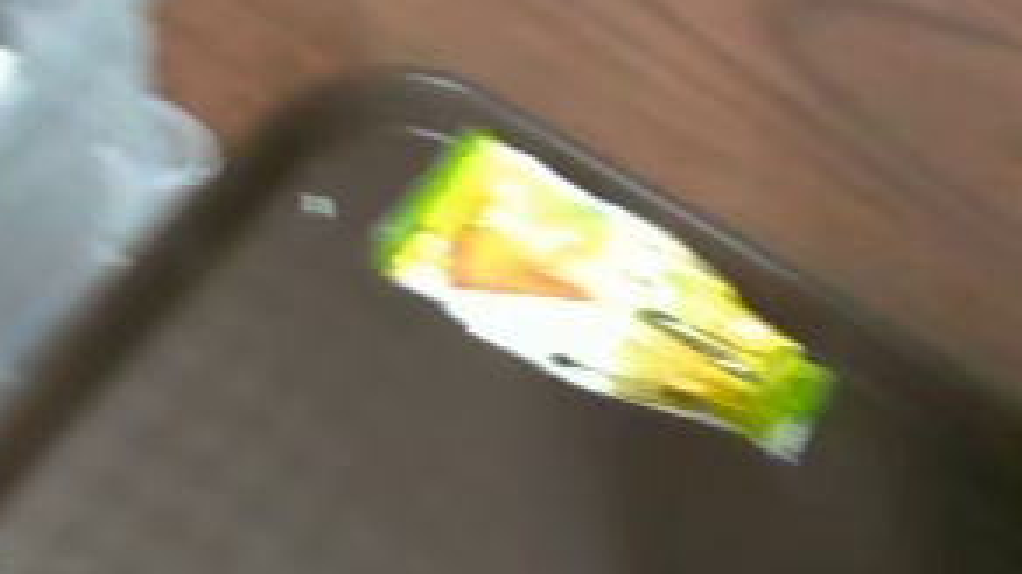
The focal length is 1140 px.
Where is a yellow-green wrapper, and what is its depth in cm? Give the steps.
Pixel: (544, 267)
Edge pixels: (569, 379), (653, 229)
Apparent span = √((653 - 569)² + (379 - 229)²) = 172 px
Physical span ≈ 5.2 cm
Distance = focal length × physical span / apparent span = 1140 × 5.2 / 172 = 34.5 cm
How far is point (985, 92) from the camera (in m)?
0.40
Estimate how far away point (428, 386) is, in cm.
33.0
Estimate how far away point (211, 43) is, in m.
0.38
